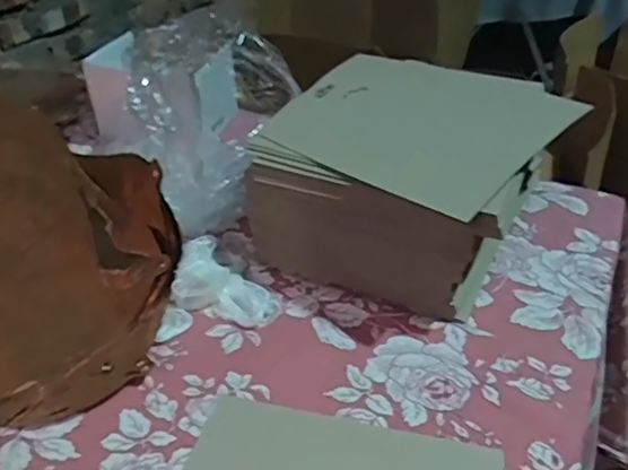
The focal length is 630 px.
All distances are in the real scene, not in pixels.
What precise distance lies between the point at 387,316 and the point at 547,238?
0.546 feet

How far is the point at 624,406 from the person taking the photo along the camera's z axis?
674mm

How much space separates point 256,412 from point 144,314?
0.104m

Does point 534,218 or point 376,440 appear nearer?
point 376,440

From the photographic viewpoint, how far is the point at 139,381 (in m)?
0.383

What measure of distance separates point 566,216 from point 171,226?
321mm

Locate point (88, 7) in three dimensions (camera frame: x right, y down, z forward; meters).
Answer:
(-0.467, -0.472, 1.313)

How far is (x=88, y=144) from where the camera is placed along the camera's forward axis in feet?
2.069

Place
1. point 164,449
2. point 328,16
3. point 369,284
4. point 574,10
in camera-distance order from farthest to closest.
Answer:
point 574,10 → point 328,16 → point 369,284 → point 164,449

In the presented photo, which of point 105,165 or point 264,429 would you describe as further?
point 105,165

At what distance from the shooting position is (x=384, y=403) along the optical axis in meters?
0.370

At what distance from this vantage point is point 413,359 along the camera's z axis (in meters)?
0.397

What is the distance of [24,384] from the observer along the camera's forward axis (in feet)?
1.241

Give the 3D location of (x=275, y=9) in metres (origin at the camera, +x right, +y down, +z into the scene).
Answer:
(-0.113, -0.653, 1.835)

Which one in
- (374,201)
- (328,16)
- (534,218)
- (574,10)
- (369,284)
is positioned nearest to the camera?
(374,201)

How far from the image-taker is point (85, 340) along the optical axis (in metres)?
0.403

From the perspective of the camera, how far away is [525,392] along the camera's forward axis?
378 mm

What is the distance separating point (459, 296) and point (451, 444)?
0.102 m

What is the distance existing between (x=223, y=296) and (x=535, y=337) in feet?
0.688

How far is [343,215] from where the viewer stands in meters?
0.411

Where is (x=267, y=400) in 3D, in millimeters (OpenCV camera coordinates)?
(-28, 98, 375)

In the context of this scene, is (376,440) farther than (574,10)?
No

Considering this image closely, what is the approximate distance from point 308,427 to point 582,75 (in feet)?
4.379
